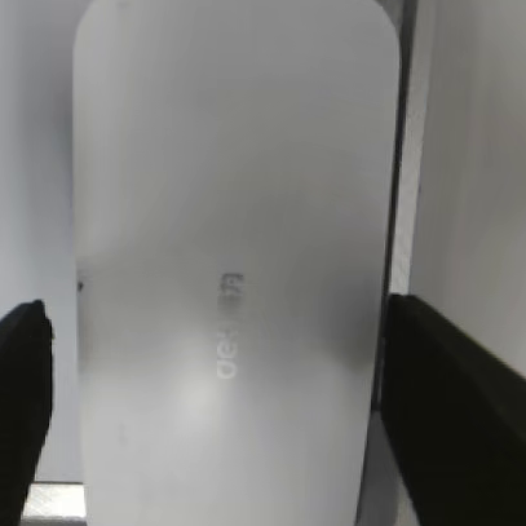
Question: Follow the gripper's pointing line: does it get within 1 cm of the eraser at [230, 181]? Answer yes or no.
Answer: No.

